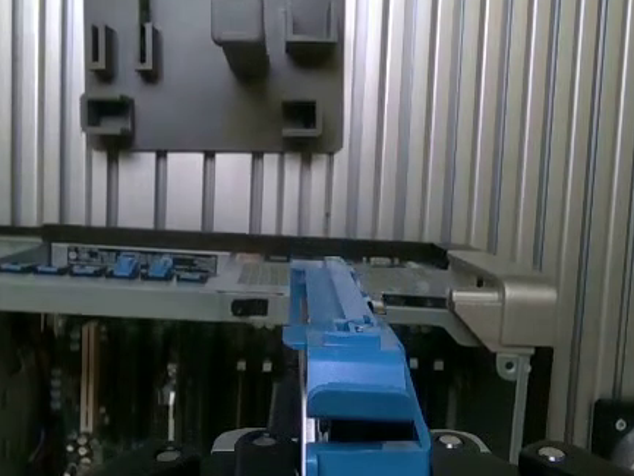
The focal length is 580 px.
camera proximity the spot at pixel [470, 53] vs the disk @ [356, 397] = the disk @ [356, 397]
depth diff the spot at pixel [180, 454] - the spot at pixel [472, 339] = -231 mm
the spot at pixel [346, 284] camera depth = 196 mm
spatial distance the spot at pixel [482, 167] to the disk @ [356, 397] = 406 mm
